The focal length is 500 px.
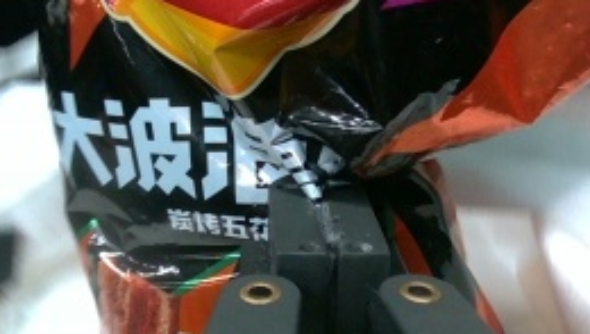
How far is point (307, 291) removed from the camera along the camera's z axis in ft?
0.266

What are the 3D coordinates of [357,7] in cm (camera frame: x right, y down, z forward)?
(1.0, -2.5, 8.1)

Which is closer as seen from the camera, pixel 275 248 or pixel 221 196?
pixel 275 248

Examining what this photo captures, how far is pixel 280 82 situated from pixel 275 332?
0.045m

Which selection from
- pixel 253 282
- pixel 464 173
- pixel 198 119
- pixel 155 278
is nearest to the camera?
pixel 253 282

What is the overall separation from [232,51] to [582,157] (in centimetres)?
14.4

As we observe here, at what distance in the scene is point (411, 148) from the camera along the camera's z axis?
3.58 inches

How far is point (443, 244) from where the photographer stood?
0.102m

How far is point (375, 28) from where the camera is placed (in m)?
0.082

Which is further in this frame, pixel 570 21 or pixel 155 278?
pixel 155 278

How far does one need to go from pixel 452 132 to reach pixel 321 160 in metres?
0.024

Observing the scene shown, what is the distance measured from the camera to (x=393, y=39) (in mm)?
83

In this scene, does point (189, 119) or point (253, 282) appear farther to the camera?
point (189, 119)

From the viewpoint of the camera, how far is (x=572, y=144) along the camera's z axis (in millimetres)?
176

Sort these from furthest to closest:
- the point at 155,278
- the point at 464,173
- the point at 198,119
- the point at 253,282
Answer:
the point at 464,173 > the point at 155,278 > the point at 198,119 > the point at 253,282

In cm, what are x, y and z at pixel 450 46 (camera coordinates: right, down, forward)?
(2.5, -2.0, 8.2)

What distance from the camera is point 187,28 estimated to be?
9.3 cm

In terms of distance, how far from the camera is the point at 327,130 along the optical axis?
3.57 inches

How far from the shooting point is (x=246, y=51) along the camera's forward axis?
86 mm

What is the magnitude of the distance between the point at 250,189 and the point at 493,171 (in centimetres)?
12.3

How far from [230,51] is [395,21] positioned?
28mm

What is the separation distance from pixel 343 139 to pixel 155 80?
0.124ft

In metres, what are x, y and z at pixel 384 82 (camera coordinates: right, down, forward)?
(0.015, -0.014, 0.086)
